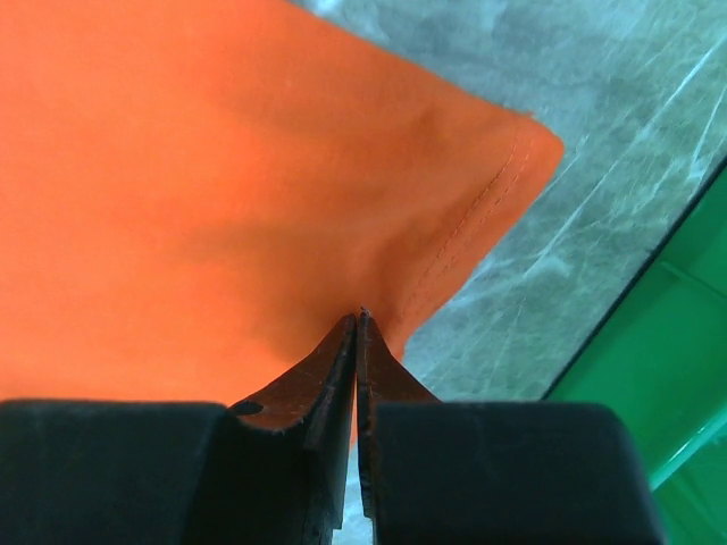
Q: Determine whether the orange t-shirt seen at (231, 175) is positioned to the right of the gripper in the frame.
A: no
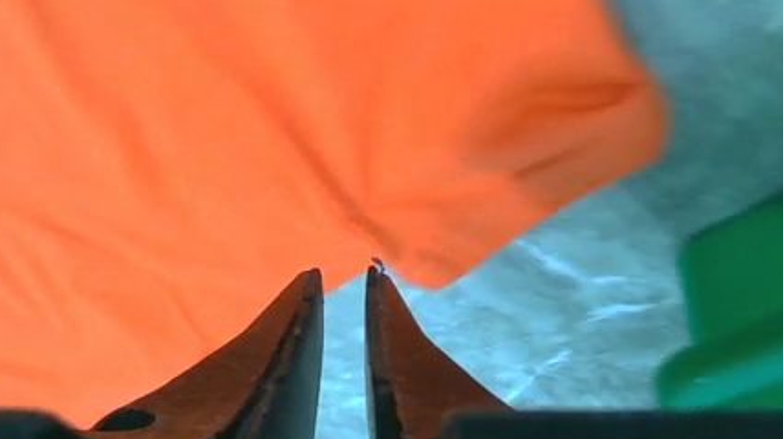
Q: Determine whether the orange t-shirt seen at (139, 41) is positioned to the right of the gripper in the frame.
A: no
